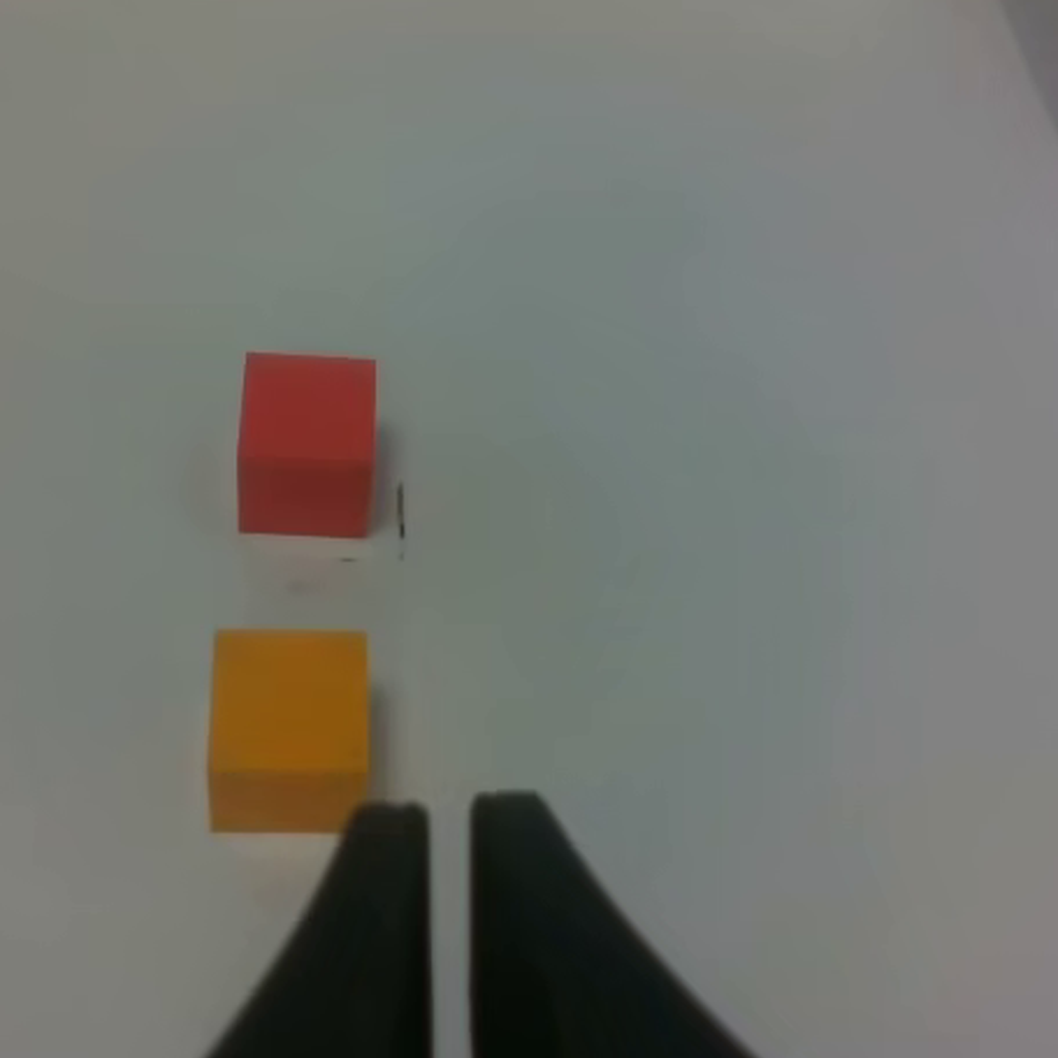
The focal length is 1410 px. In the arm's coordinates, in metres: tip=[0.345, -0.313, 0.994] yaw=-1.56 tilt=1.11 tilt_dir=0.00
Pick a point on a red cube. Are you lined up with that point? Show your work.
Red cube: pixel (305, 455)
Spot straight below the gripper: below the image
Gap right in the image ≈ -0.012 m
Gap up in the image ≈ 0.225 m
Image right, in the arm's axes = (cos(yaw), sin(yaw)) = (cos(-1.56), sin(-1.56)) = (0.011, -1.000)
Image up, in the arm's axes = (-sin(yaw), cos(yaw)) = (1.000, 0.011)
Move = gap right × image right + gap up × image up = -0.012 × (0.011, -1.000) + 0.225 × (1.000, 0.011) = (0.225, 0.014) m
Goal = tip + move = (0.345, -0.313) + (0.225, 0.014) = (0.570, -0.299) m
Length of the move = √(0.225² + 0.014²) = 0.225 m
Lined up (within 0.02 m)? 0.225 ≥ 0.02, so no
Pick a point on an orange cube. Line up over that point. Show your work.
Orange cube: pixel (288, 692)
Spot straight below the gripper: below the image
Gap right in the image ≈ -0.014 m
Gap up in the image ≈ 0.146 m
Image right, in the arm's axes = (cos(yaw), sin(yaw)) = (cos(-1.56), sin(-1.56)) = (0.011, -1.000)
Image up, in the arm's axes = (-sin(yaw), cos(yaw)) = (1.000, 0.011)
Move = gap right × image right + gap up × image up = -0.014 × (0.011, -1.000) + 0.146 × (1.000, 0.011) = (0.146, 0.016) m
Goal = tip + move = (0.345, -0.313) + (0.146, 0.016) = (0.491, -0.297) m
Length of the move = √(0.146² + 0.016²) = 0.147 m
Already lined up (within 0.02 m)? 0.147 ≥ 0.02, so no
